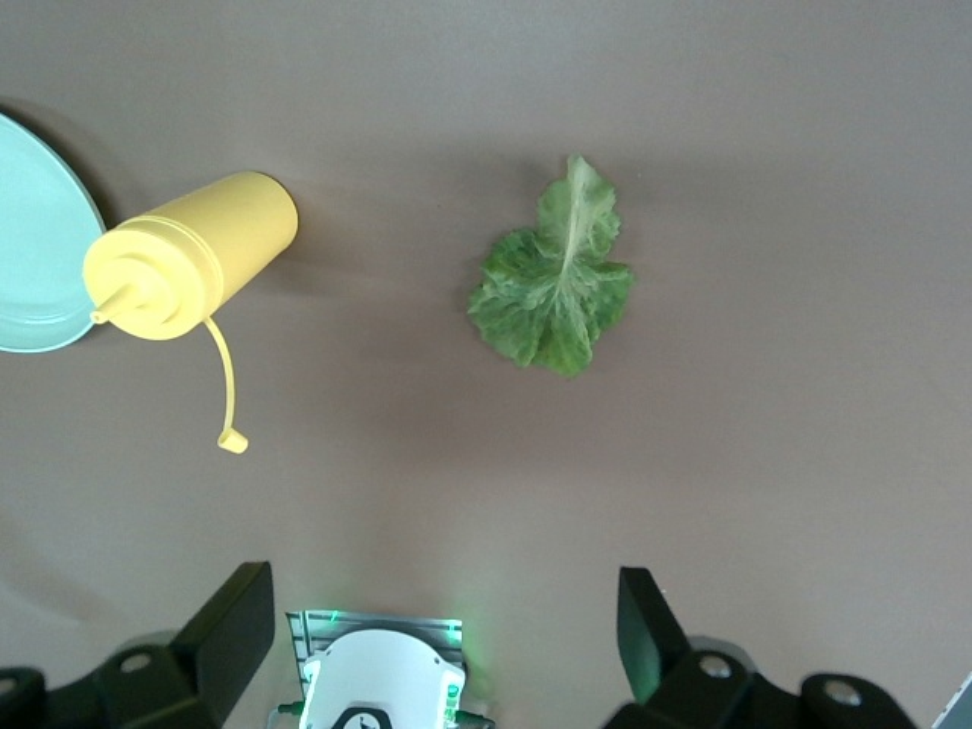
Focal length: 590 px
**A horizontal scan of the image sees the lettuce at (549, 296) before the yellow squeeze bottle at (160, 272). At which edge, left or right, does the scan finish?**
left

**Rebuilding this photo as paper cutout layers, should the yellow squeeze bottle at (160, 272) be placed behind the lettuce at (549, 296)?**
no

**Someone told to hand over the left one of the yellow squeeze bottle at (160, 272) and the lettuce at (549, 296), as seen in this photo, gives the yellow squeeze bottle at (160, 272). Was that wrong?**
no

